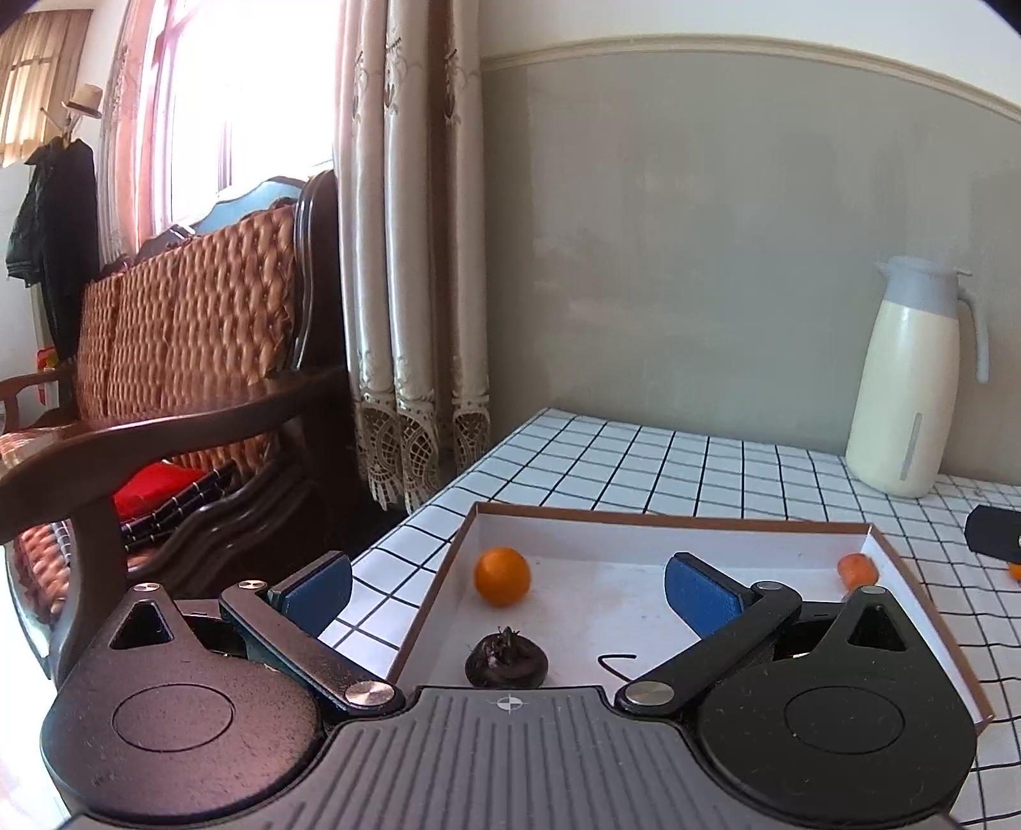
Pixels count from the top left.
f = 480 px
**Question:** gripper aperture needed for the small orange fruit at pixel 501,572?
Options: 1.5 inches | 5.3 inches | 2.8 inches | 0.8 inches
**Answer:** 1.5 inches

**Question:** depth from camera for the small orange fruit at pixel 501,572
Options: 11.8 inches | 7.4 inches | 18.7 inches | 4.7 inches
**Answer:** 11.8 inches

